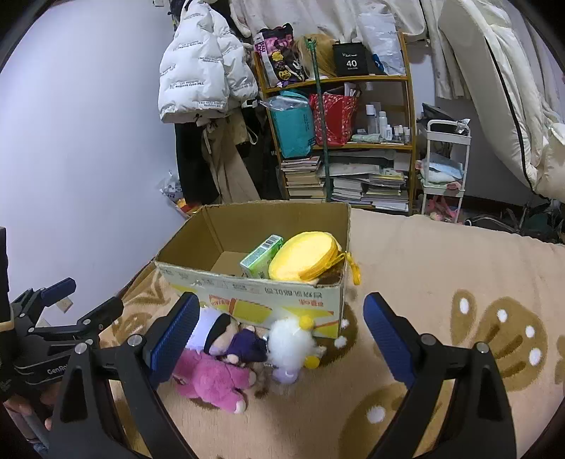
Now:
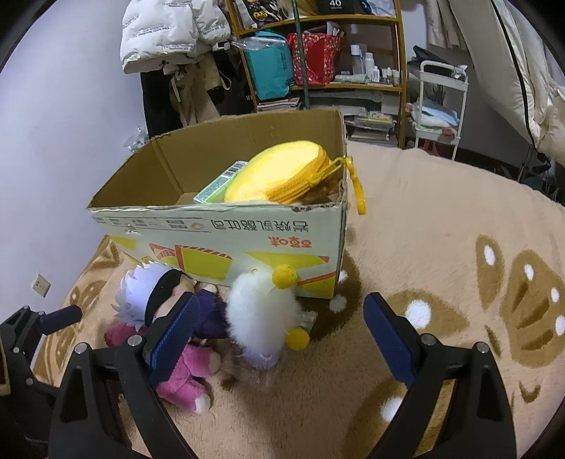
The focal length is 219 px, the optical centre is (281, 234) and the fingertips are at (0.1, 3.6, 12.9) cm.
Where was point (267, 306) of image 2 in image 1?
[293, 341]
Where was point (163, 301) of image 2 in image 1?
[218, 335]
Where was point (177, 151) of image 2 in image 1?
[223, 220]
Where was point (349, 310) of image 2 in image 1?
[347, 346]
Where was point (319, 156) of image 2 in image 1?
[331, 247]
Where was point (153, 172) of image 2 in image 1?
[203, 235]
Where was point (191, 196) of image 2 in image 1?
[236, 258]
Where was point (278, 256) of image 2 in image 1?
[302, 310]
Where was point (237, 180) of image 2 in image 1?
[277, 260]
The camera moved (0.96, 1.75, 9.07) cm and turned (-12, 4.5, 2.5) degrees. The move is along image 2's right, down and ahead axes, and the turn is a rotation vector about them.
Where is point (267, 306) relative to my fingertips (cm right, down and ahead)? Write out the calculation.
Same point in image 1: (293, 341)
Lens distortion: too large to triangulate
Depth ≈ 13.3 cm
Right of the camera ≈ -0.9 cm
Down from the camera ≈ 4.6 cm
From the fingertips = (right, down, depth) - fingertips = (-0.9, 4.6, 13.3) - (0.1, 3.6, 12.9) = (-1.0, 1.0, 0.4) cm
Would closing now pinch that exact spot? maybe
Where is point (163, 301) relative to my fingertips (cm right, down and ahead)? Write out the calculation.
Same point in image 1: (218, 335)
Lens distortion: too large to triangulate
Depth ≈ 15.4 cm
Right of the camera ≈ -9.6 cm
Down from the camera ≈ 5.5 cm
From the fingertips = (right, down, depth) - fingertips = (-9.6, 5.5, 15.4) - (0.1, 3.6, 12.9) = (-9.7, 1.9, 2.5) cm
Would closing now pinch that exact spot? no
